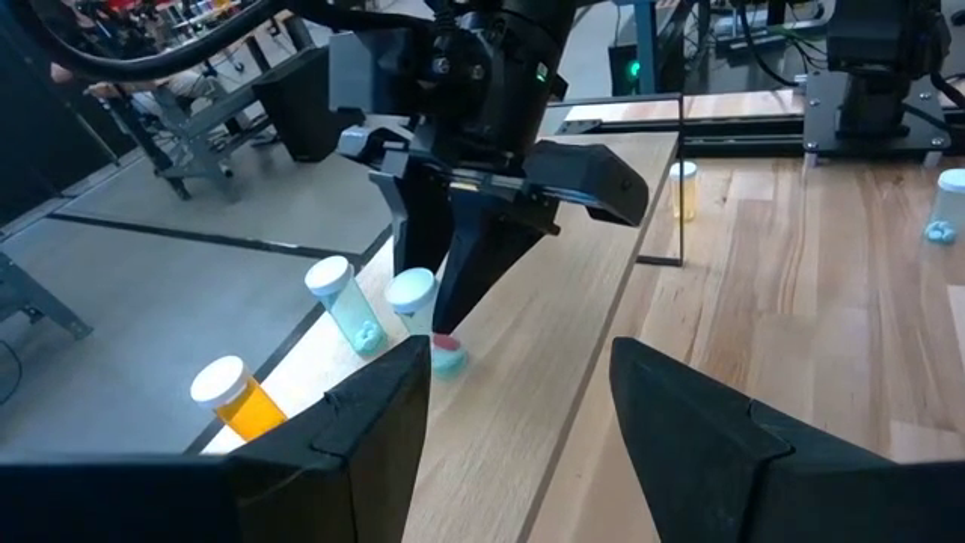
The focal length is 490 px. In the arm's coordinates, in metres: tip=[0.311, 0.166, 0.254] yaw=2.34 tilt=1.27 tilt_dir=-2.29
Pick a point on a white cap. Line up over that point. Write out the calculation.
White cap: pixel (410, 291)
Going straight down, the gripper lands: below the image
Offset right in the image: about -0.066 m
Offset up in the image: about 0.113 m
Image right, in the arm's axes = (cos(yaw), sin(yaw)) = (cos(2.34), sin(2.34)) = (-0.696, 0.718)
Image up, in the arm's axes = (-sin(yaw), cos(yaw)) = (-0.718, -0.696)
Move = offset right * image right + offset up * image up = -0.066 * (-0.696, 0.718) + 0.113 * (-0.718, -0.696) = (-0.035, -0.126) m
Goal = tip + move = (0.311, 0.166) + (-0.035, -0.126) = (0.276, 0.040) m
Distance to move = sqrt((-0.035)^2 + (-0.126)^2) = 0.131 m
Lined up before the move (within 0.02 m)? 0.131 >= 0.02, so no
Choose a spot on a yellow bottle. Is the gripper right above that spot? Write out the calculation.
Yellow bottle: pixel (226, 389)
Going straight down, the gripper lands: below the image
Offset right in the image: about -0.152 m
Offset up in the image: about 0.071 m
Image right, in the arm's axes = (cos(yaw), sin(yaw)) = (cos(2.34), sin(2.34)) = (-0.696, 0.718)
Image up, in the arm's axes = (-sin(yaw), cos(yaw)) = (-0.718, -0.696)
Move = offset right * image right + offset up * image up = -0.152 * (-0.696, 0.718) + 0.071 * (-0.718, -0.696) = (0.055, -0.159) m
Goal = tip + move = (0.311, 0.166) + (0.055, -0.159) = (0.366, 0.007) m
Distance to move = sqrt(0.055^2 + (-0.159)^2) = 0.168 m
Lined up (within 0.02 m)? 0.168 >= 0.02, so no
